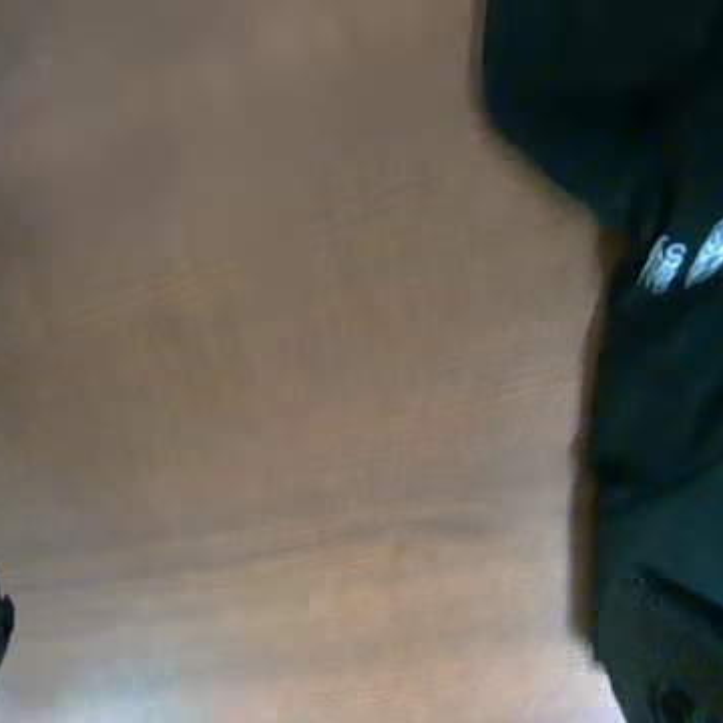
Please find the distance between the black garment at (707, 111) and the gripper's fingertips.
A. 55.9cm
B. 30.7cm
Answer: B
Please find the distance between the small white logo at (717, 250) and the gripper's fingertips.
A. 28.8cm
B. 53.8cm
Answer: A
